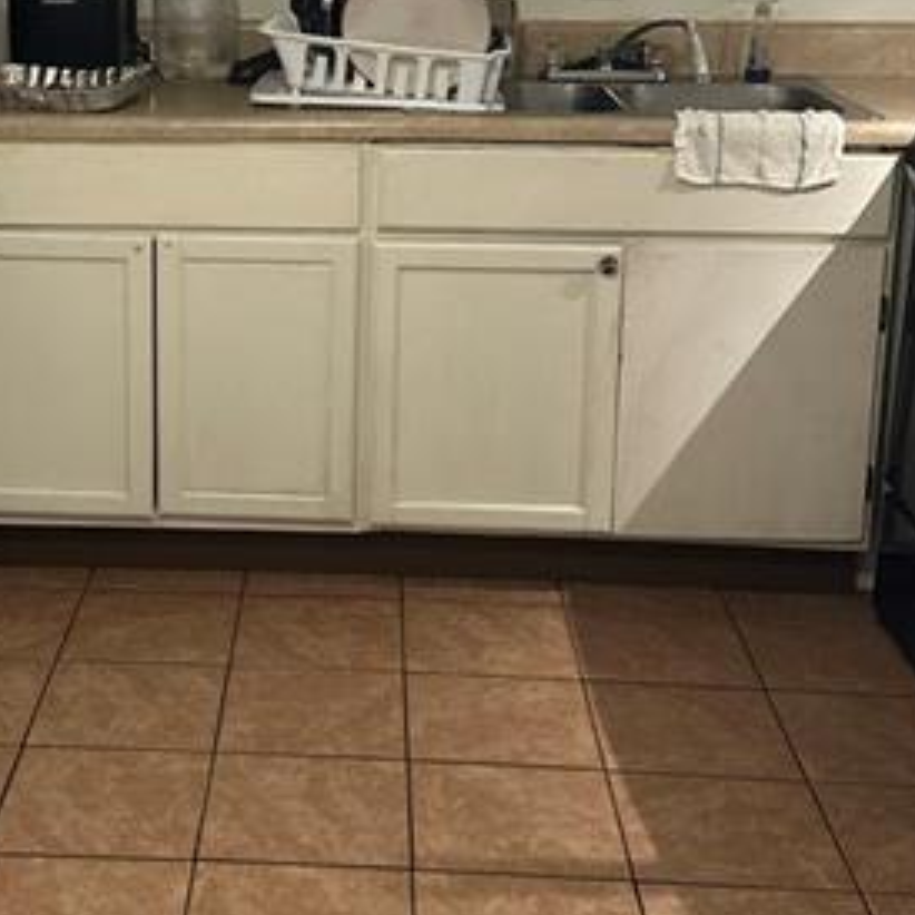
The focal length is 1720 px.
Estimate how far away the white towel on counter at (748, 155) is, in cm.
280.7
